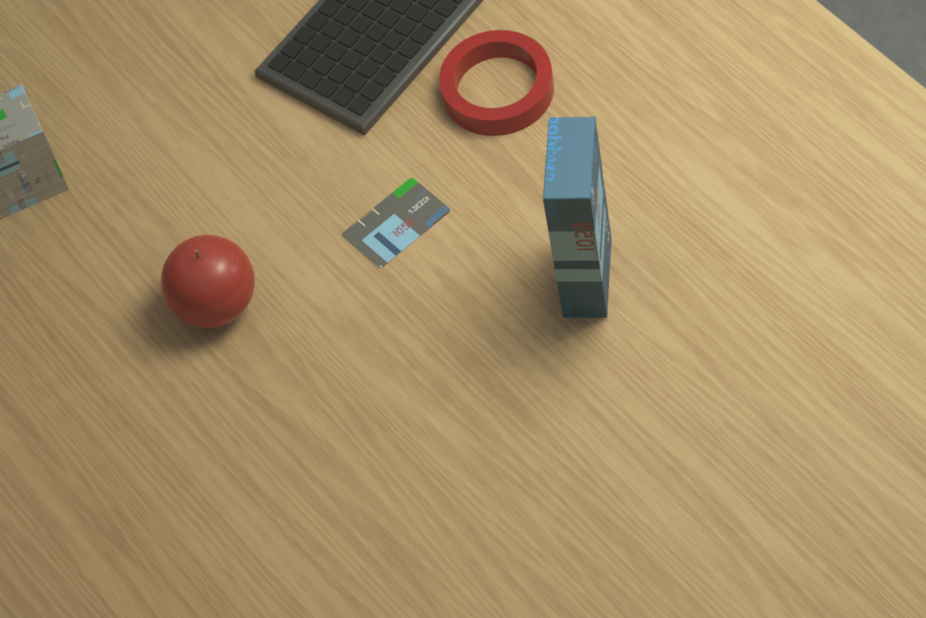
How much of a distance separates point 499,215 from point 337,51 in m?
0.238

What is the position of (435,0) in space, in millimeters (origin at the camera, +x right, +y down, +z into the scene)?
(-25, -289, 2344)

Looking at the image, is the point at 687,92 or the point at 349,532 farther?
the point at 687,92

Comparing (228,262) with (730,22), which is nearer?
(228,262)

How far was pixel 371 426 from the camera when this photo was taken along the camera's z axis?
212.4 cm

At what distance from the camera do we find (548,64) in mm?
2278

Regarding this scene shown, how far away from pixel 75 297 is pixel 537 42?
0.479 m

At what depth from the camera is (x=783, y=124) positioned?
2.239 m

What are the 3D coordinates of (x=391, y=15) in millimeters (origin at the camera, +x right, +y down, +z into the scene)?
(-67, -274, 2341)

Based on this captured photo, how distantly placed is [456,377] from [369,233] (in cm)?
17.4

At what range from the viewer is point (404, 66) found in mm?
2310

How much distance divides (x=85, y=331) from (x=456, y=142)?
37.5cm

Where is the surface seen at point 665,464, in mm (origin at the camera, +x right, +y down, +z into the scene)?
(168, 128, 2070)

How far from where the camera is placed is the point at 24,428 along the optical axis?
7.107ft

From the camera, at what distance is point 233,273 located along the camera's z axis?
2149 mm

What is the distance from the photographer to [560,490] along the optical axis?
206.9cm

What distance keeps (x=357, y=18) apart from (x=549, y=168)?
1.301 feet

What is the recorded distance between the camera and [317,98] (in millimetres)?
2303

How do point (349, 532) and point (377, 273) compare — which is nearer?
point (349, 532)

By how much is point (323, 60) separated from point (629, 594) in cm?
61.5

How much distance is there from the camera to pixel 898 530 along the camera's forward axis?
6.597ft
